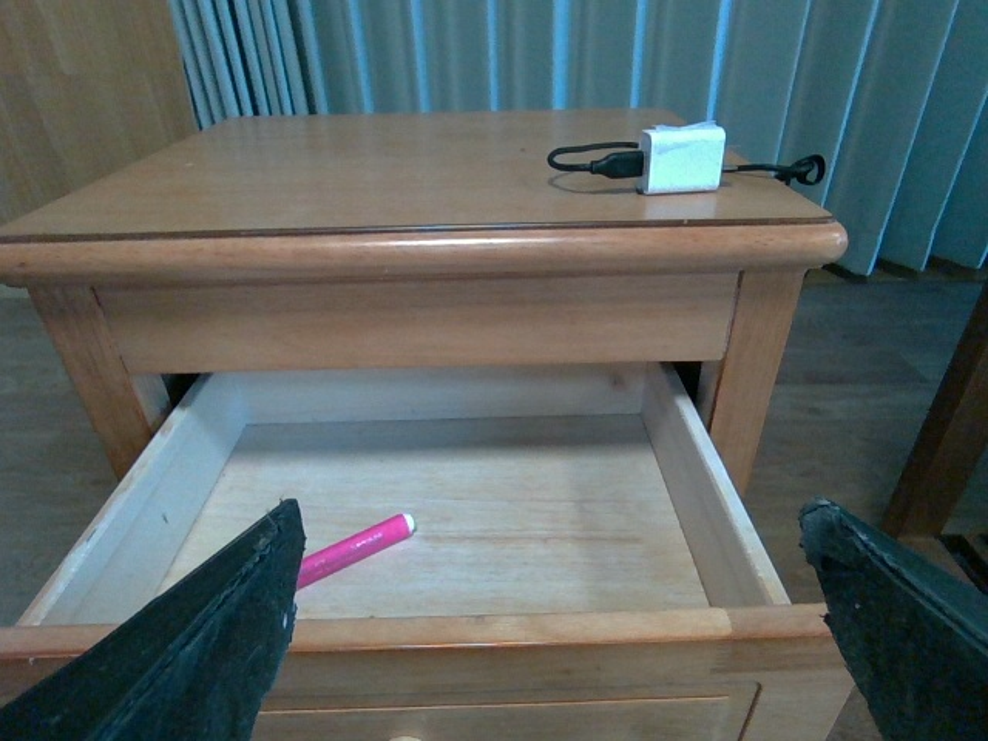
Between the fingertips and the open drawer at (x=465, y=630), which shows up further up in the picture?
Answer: the fingertips
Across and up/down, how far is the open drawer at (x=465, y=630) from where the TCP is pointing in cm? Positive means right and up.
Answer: (-1.9, -12.7)
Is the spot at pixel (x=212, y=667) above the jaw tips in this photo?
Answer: no
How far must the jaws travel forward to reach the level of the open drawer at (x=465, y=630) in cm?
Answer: 7.6
